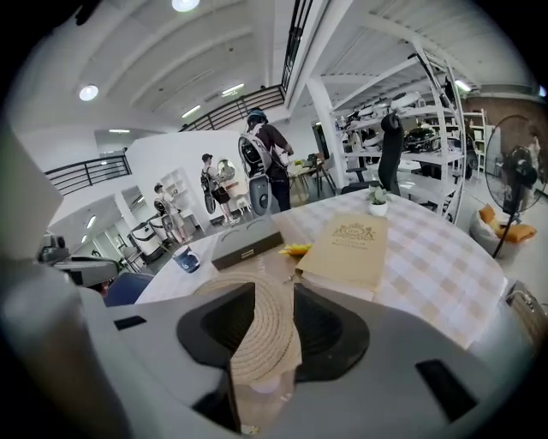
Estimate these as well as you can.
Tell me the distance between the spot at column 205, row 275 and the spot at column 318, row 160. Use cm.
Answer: Close to 599.7 cm.
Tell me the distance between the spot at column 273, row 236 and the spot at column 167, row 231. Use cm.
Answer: Close to 394.1 cm.
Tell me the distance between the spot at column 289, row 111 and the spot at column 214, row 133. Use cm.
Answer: Close to 263.3 cm.
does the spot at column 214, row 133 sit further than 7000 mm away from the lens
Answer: nope
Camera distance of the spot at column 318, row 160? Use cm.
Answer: It's roughly 521.3 cm from the lens.
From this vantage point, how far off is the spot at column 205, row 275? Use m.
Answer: Approximately 0.395 m.
